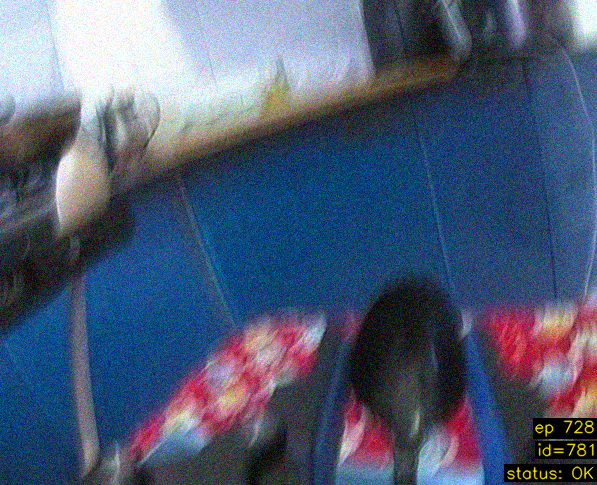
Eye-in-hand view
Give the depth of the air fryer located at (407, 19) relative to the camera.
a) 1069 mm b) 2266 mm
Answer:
a)
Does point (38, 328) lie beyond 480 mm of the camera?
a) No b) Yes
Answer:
b)
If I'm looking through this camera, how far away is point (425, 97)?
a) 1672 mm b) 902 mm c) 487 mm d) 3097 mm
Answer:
b)
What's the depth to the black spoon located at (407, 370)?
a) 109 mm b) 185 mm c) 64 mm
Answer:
a)
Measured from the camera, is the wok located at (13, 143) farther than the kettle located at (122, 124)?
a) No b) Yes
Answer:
a)
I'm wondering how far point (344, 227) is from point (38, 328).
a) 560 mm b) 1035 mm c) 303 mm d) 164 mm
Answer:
a)
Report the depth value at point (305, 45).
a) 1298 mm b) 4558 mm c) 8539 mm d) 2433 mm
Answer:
a)
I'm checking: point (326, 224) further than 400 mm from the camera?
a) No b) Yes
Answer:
b)
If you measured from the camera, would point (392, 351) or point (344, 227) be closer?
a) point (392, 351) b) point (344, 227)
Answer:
a)
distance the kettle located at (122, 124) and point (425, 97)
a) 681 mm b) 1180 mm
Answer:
a)
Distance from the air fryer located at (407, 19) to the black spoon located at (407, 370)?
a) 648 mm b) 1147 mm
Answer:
b)
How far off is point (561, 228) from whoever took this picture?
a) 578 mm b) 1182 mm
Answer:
b)
